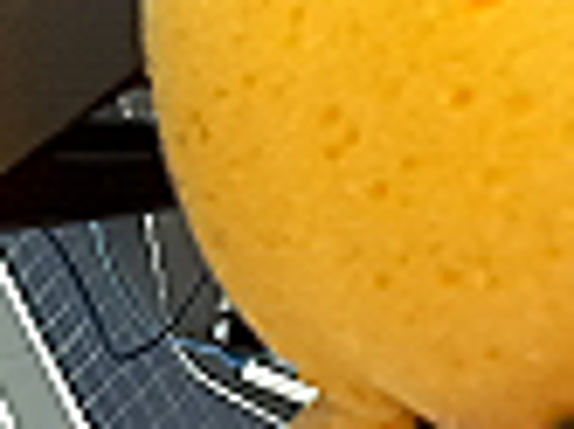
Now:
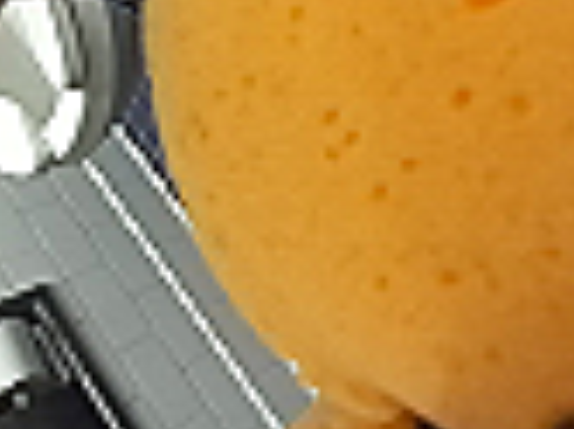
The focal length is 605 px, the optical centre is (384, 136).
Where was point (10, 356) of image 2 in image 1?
out of view
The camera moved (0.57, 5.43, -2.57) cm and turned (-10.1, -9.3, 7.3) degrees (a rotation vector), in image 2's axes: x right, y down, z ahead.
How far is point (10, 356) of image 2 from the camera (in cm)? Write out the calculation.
Same point in image 1: out of view, so can't triangulate
Depth by eye: about 89.1 cm
